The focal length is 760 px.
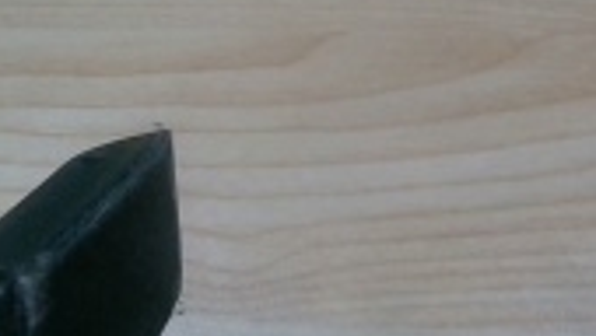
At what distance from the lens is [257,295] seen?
148 mm

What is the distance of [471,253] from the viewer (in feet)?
0.49

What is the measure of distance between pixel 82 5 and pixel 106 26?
0.01m

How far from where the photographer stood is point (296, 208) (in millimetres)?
162

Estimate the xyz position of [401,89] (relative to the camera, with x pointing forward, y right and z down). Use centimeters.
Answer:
(18.3, 2.5, -1.9)

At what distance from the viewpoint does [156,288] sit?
92 mm

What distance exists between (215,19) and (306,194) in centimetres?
7.0

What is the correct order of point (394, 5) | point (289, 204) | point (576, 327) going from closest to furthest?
point (576, 327) → point (289, 204) → point (394, 5)

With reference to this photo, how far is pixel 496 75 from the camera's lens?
0.18m

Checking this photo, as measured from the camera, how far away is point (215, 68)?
0.20 m

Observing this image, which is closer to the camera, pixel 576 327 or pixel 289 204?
pixel 576 327

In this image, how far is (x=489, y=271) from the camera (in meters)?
0.14

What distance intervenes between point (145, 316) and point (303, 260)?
6.5cm

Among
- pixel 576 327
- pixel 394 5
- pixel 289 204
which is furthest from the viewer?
pixel 394 5

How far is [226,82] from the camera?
0.19 m

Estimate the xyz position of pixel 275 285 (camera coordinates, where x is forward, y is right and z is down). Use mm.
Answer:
(149, -4, 22)

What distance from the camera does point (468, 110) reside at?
0.18 metres

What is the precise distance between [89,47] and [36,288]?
149mm

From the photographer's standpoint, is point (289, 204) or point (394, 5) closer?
point (289, 204)

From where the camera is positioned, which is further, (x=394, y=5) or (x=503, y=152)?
(x=394, y=5)

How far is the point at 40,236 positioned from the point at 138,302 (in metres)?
0.02

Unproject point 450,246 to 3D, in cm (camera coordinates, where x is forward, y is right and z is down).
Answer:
(15.0, 3.0, 1.6)

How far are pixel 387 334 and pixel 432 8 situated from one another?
10.1cm
